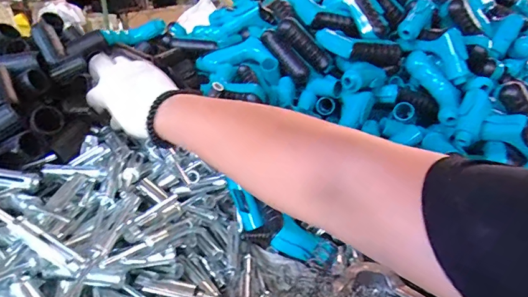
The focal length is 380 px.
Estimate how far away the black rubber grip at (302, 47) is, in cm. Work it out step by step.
Edge pixels: (281, 20), (329, 69)
Actual size: about 11.5 cm
Size in the image = sqrt((329 - 281)^2 + (69 - 20)^2) = 69 px
Depth = focal length * actual size / size in the image = 380 * 11.5 / 69 = 63.3 cm
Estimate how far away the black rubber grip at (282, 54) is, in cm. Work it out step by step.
Edge pixels: (263, 32), (306, 81)
Actual size: about 10.8 cm
Size in the image = sqrt((306 - 263)^2 + (81 - 32)^2) = 65 px
Depth = focal length * actual size / size in the image = 380 * 10.8 / 65 = 63.1 cm
